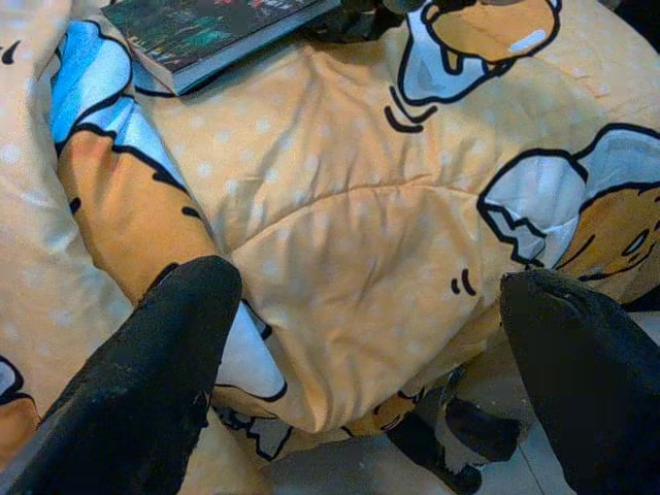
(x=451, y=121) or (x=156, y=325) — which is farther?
(x=451, y=121)

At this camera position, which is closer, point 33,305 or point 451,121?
point 33,305

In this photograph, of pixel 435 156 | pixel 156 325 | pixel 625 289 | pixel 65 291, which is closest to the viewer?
pixel 156 325

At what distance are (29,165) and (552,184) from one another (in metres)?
0.354

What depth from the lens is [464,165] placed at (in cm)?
31.6

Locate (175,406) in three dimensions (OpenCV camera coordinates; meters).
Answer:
(-0.025, 0.026, 0.068)

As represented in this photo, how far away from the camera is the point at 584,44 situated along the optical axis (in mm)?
370

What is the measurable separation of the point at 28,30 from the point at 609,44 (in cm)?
46.3

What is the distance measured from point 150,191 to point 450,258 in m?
0.220

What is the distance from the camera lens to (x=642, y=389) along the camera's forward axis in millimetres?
61

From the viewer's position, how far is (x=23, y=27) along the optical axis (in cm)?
27.0

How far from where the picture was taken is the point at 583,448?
0.236ft

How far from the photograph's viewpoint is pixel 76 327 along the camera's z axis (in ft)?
0.790

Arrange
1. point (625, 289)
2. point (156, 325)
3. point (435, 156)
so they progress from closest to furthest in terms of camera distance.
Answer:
point (156, 325), point (435, 156), point (625, 289)

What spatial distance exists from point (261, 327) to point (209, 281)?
223 millimetres

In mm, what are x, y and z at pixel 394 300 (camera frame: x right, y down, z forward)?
(51, 41, 332)

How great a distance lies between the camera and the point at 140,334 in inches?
2.60

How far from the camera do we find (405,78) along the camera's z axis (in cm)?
33.2

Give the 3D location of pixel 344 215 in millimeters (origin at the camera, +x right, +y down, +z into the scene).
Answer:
(11, -24, 299)

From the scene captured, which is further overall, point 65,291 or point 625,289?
point 625,289

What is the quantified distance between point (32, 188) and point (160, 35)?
169 millimetres

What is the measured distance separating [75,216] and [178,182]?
0.061 m

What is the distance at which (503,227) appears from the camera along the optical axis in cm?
32.9
